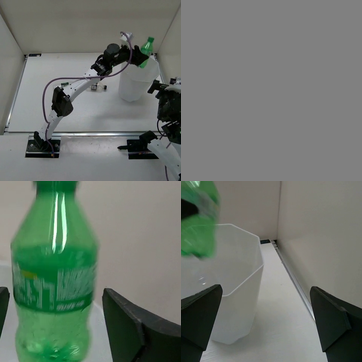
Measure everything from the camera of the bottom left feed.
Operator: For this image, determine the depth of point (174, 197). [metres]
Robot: 0.398m
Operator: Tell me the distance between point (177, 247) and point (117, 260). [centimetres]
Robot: 13.3cm
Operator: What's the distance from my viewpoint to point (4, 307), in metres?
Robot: 0.137m
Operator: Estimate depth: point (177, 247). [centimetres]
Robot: 44.7cm
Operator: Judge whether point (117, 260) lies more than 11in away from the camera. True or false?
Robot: True
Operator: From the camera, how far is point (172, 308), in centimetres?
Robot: 53.7cm
